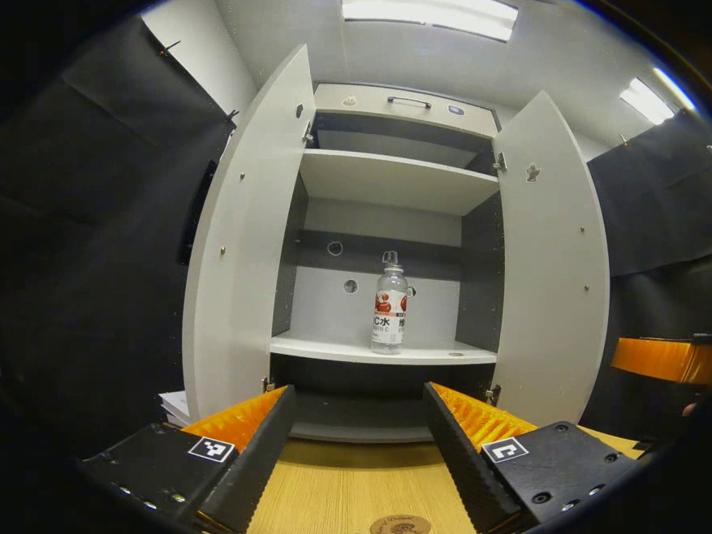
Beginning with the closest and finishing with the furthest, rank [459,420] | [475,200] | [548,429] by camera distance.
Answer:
[548,429], [459,420], [475,200]

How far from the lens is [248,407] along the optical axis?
0.113 meters

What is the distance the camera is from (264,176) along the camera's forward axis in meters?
0.308

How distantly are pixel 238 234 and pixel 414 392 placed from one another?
2.182 feet

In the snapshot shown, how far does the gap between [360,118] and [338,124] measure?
63mm

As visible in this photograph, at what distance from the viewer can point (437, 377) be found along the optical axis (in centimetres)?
66.1

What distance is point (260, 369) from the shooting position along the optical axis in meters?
0.358

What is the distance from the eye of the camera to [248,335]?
30.8 cm

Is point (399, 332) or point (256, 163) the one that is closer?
point (256, 163)

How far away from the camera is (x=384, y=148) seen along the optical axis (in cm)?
66.8

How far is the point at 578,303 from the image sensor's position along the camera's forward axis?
0.871 ft

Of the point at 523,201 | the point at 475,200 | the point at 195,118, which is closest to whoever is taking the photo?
the point at 523,201

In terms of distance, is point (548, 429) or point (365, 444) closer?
point (548, 429)

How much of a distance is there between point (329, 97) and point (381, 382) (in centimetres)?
86.5

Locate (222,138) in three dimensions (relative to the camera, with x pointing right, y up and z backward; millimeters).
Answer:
(-657, 714, -1015)

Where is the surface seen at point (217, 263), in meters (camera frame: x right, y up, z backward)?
(-0.127, 0.005, -0.217)

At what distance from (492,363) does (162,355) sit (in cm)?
107.3

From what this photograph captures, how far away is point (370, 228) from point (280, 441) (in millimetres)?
666

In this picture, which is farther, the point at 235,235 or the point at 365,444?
the point at 365,444

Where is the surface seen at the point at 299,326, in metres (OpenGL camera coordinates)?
(-0.156, -0.183, -0.687)

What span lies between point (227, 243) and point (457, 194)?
552mm

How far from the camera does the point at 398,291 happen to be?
0.465 metres

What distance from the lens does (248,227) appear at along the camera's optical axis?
28.8 centimetres
